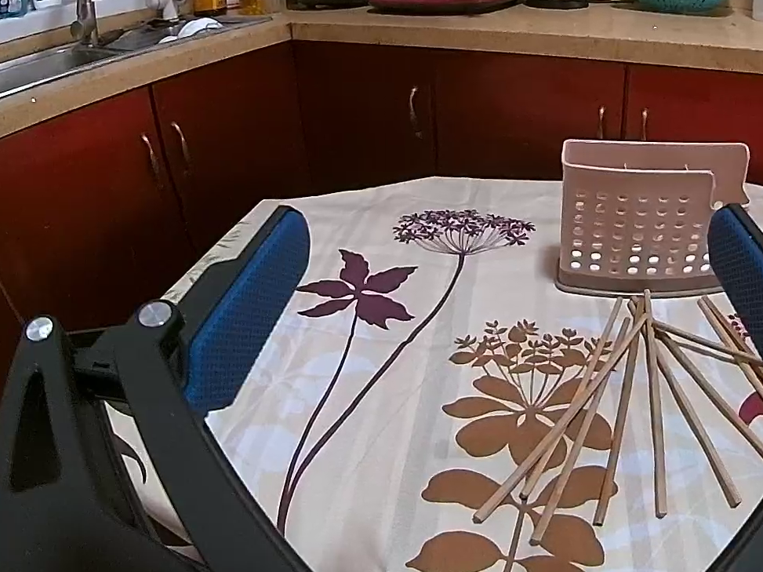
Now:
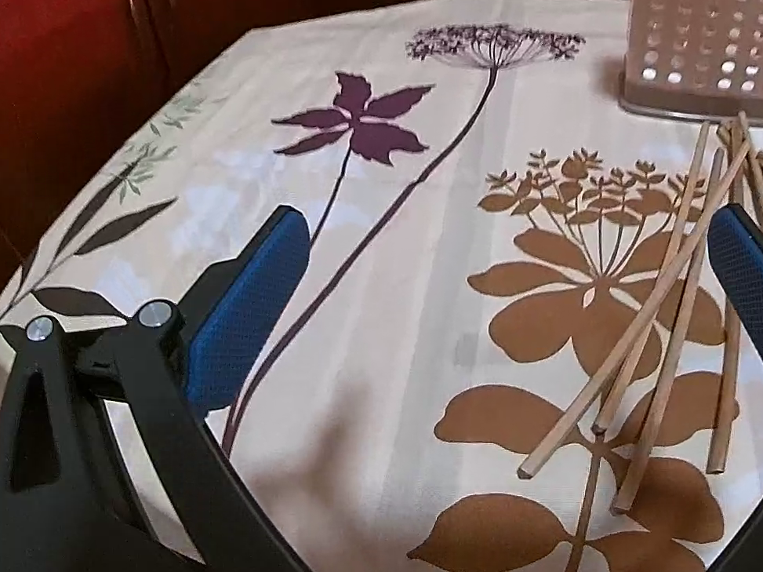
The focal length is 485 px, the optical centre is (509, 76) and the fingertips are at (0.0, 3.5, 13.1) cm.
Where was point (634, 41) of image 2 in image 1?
[564, 243]
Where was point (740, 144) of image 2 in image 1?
[641, 314]
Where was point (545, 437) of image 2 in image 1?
[489, 499]
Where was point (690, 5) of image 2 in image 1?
[602, 220]
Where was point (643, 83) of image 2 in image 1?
[572, 271]
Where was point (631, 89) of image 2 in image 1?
[564, 274]
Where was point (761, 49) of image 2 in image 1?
[660, 245]
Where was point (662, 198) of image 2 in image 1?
[578, 355]
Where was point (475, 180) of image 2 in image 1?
[447, 342]
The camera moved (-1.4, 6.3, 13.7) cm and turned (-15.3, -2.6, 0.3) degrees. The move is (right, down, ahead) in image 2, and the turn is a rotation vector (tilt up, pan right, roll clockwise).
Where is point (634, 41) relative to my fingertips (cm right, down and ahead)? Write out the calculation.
Match in image 1: (564, 243)
Lens distortion: too large to triangulate
Estimated depth ≈ 33.7 cm
Right of the camera ≈ 8.9 cm
Down from the camera ≈ -2.4 cm
From the fingertips = (right, down, depth) - fingertips = (8.9, -2.4, 33.7) - (0.0, 3.5, 13.1) = (8.9, -5.9, 20.6) cm
Is that point where the fingertips would close? no
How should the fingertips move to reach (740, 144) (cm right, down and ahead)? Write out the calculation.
Match in image 1: (641, 314)
Lens distortion: noticeable, but triangulation still works here
Corrected for the turn = (641, 314) rotated by (15.3, 2.6, -0.3) degrees = (653, 170)
Disparity in x = 653 - 740 = -87 px
Pixels from centre = 653 - 509 = 144 px
Depth = (focal length × move right - pixels from centre × move ahead) / disparity = (485 × (-1.4) - 144 × 13.7) / (-87) = (-679 - 1972.8) / (-87) = -2651.8 / (-87) = 30.5 cm
Right of the camera ≈ 15.9 cm
Down from the camera ≈ 4.7 cm
From the fingertips = (right, down, depth) - fingertips = (15.9, 4.7, 30.5) - (0.0, 3.5, 13.1) = (15.9, 1.2, 17.4) cm
Is that point where the fingertips would close? no
